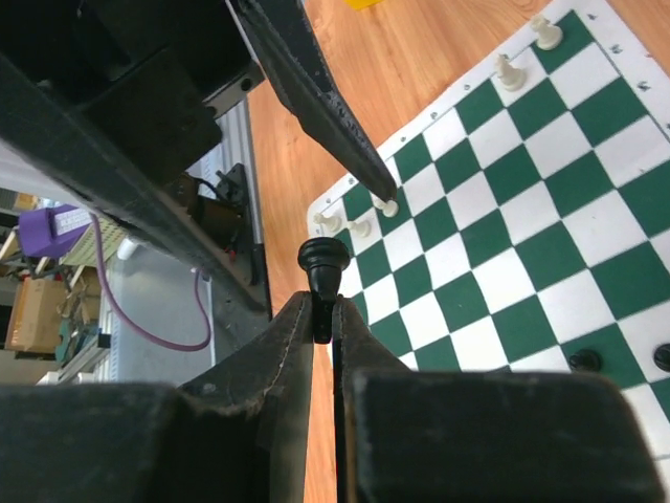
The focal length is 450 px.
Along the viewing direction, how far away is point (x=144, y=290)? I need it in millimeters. approx. 836 mm
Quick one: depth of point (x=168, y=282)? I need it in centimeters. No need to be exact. approx. 76 cm
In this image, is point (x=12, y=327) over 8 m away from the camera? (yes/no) no
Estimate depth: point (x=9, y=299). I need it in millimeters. approx. 3969 mm
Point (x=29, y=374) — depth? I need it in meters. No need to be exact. approx. 3.88 m
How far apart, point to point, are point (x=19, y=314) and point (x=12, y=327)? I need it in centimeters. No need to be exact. approx. 14 cm
